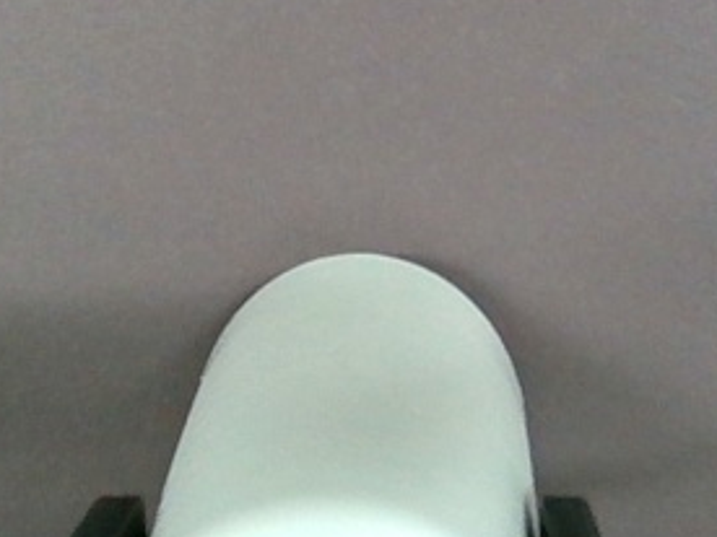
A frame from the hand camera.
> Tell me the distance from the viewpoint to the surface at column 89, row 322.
The depth is 215 mm.
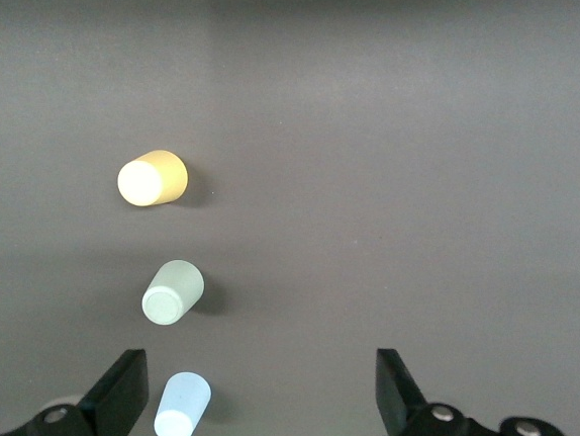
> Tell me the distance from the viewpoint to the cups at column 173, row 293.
The depth is 513 mm.
